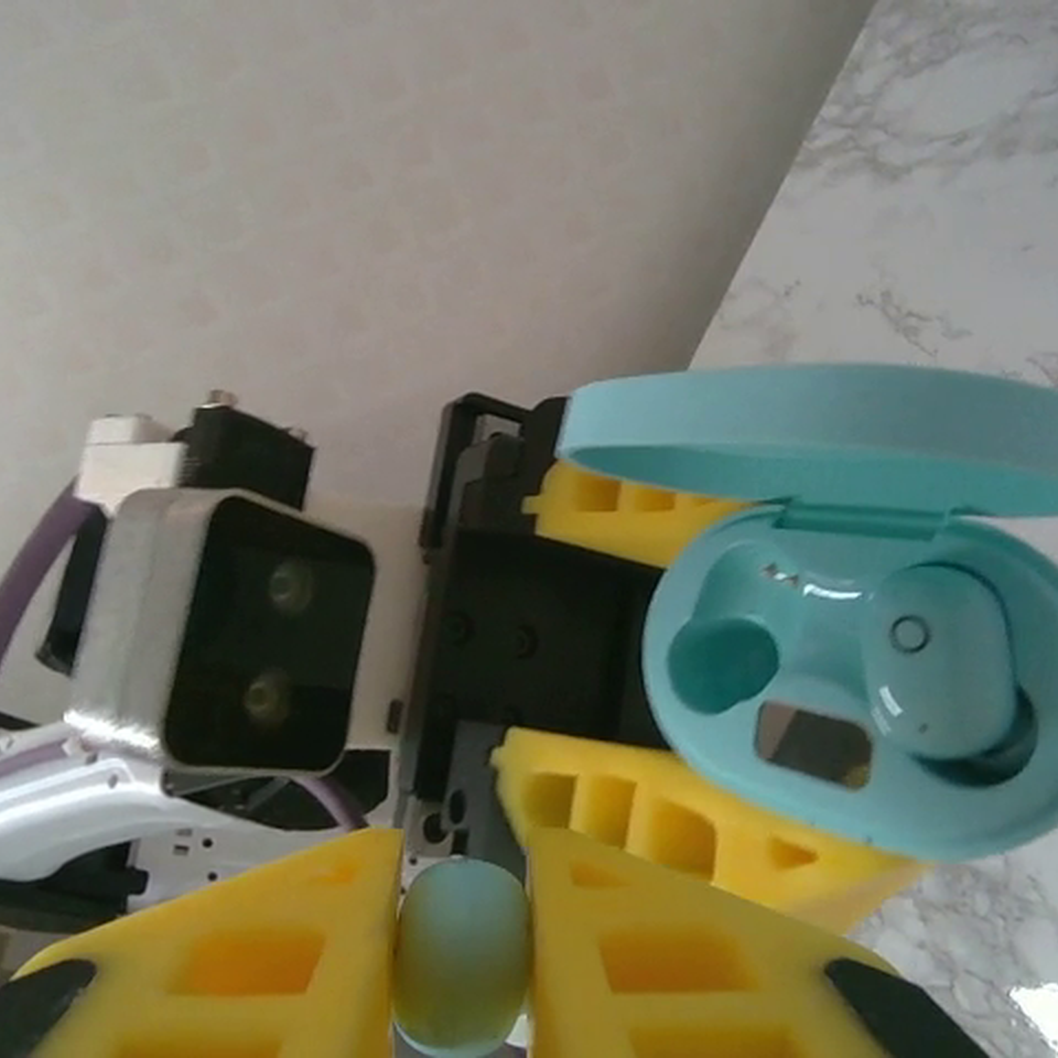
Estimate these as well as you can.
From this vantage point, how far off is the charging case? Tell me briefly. 8.1 cm or so.
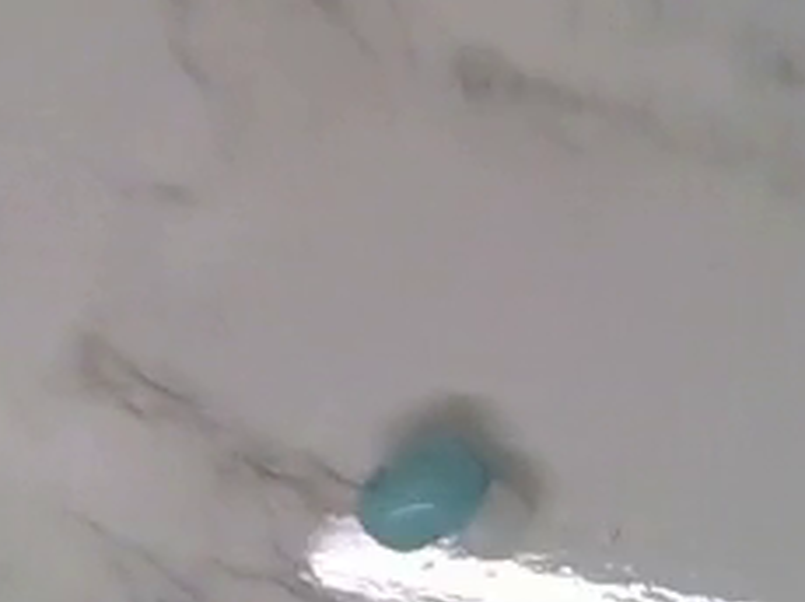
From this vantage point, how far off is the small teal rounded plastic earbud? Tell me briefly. 21.4 cm or so.
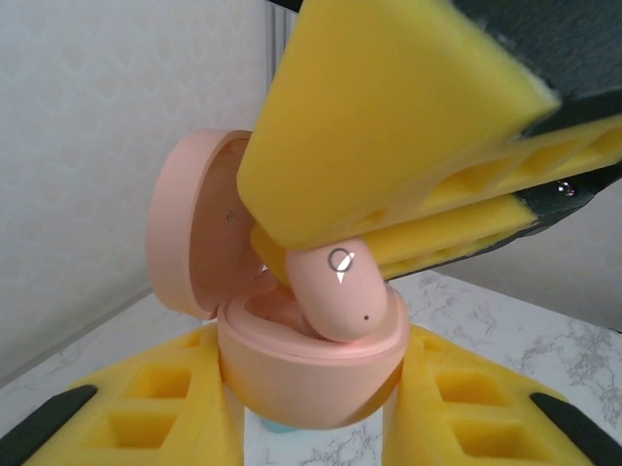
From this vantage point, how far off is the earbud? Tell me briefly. 5.7 cm or so.
